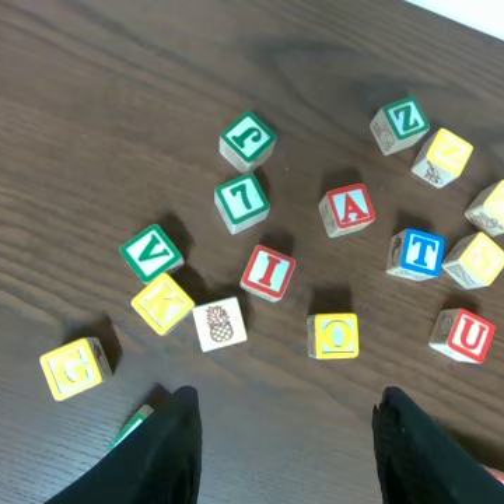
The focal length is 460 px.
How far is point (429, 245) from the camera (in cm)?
33.0
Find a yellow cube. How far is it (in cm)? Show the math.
Position in the image: (332, 328)
Edge pixels: (308, 336), (357, 336)
Size in the image = 357 - 308 = 49 px
True size ~ 3.3 cm
Distance = focal length * true size / size in the image = 460 * 3.3 / 49 = 31.0 cm
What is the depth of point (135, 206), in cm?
33.4
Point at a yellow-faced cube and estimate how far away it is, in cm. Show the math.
Position in the image: (161, 303)
Edge pixels: (147, 287), (178, 321)
Size in the image = sqrt((178 - 147)**2 + (321 - 287)**2) = 46 px
True size ~ 3.0 cm
Distance = focal length * true size / size in the image = 460 * 3.0 / 46 = 30.0 cm
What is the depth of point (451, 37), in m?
0.400
